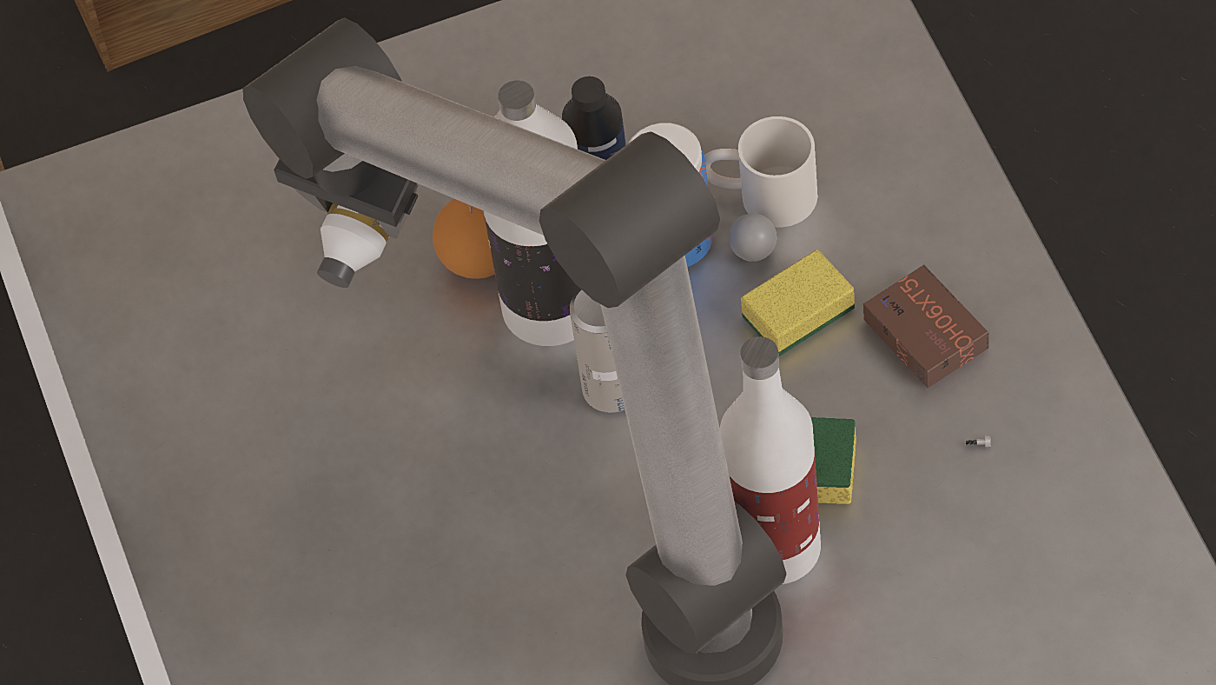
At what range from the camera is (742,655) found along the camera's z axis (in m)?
3.25

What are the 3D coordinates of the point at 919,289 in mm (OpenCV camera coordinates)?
(274, -46, 3447)

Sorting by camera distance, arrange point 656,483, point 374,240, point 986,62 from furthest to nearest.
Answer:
point 986,62 → point 374,240 → point 656,483

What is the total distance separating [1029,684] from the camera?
3.25m

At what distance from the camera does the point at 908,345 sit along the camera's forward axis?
341.5 centimetres

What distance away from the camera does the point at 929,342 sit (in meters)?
3.42

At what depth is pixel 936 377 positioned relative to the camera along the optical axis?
3417 mm

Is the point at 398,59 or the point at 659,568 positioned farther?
the point at 398,59

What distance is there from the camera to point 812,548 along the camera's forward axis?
3306mm

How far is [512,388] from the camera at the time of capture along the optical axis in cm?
345.6

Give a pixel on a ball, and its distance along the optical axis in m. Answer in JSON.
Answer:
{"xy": [752, 237], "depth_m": 3.477}

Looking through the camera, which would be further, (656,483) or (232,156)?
(232,156)

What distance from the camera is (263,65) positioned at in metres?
4.47

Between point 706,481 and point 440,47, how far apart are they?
759mm

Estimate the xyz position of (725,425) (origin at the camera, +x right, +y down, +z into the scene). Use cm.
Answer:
(9.6, 6.7, 318.1)

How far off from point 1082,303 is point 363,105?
4.469 ft

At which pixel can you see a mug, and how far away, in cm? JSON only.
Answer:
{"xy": [772, 169], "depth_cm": 355.9}

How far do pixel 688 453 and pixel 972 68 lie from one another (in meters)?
1.46

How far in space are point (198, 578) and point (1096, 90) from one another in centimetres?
141.2
